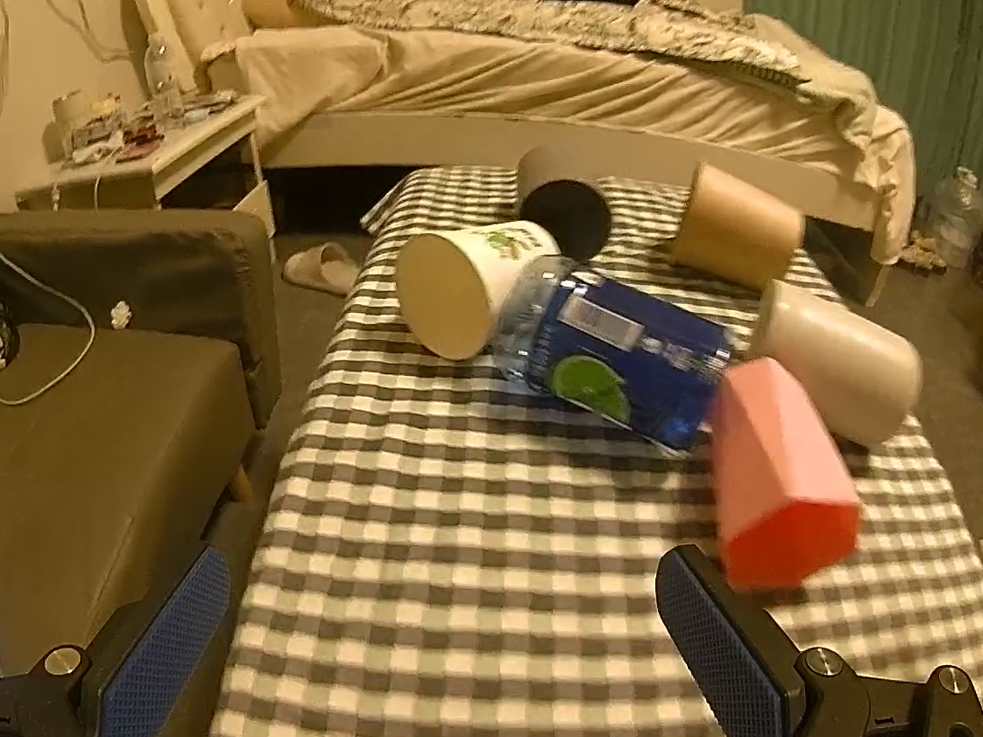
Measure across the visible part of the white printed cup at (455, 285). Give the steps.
Physical size ≈ 9.3 cm
Opposite edges: (410, 329), (523, 221)
Size in the image = √((523 - 410)² + (329 - 221)²) = 156 px
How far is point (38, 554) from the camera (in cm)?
41.9
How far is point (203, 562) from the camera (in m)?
0.097
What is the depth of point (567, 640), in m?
0.189
